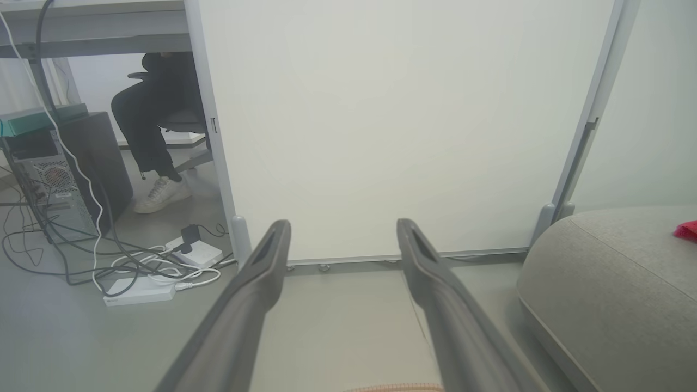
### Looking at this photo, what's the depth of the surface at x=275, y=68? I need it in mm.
554 mm.

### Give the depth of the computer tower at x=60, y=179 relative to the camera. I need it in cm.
86.9 cm.

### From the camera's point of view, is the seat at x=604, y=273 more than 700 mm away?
No.

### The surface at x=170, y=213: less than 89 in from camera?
Yes.

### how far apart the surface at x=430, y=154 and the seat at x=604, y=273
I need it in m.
0.406 m.

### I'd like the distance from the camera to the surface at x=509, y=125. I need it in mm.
665 mm.

